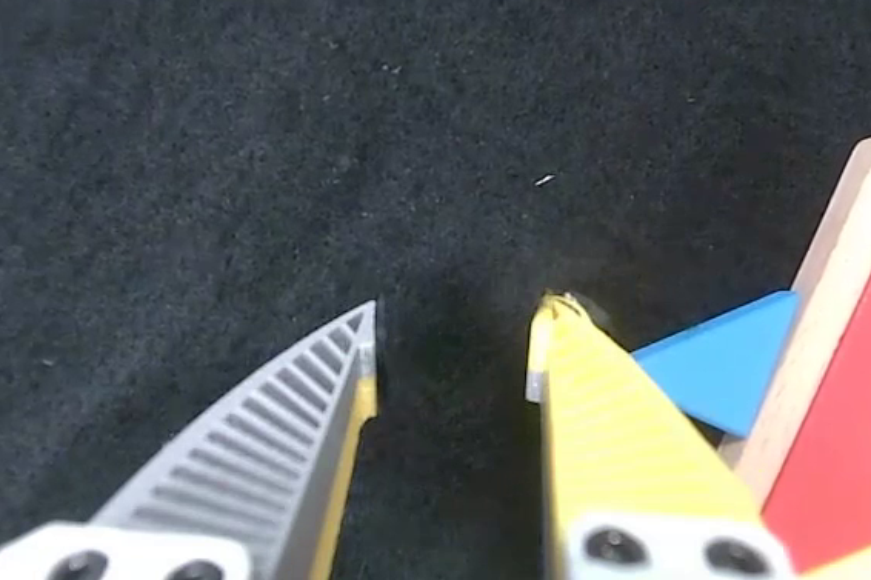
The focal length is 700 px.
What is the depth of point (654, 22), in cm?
15.7
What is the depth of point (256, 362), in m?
0.14
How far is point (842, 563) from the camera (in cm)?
15.0
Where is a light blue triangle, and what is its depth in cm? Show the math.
Position in the image: (711, 359)
Endpoints: (712, 319), (754, 419)
Size in the image = √((754 − 712)² + (419 − 319)²) = 108 px
Actual size ≈ 2.3 cm
Depth = focal length × actual size ÷ size in the image = 700 × 2.3 ÷ 108 = 14.9 cm
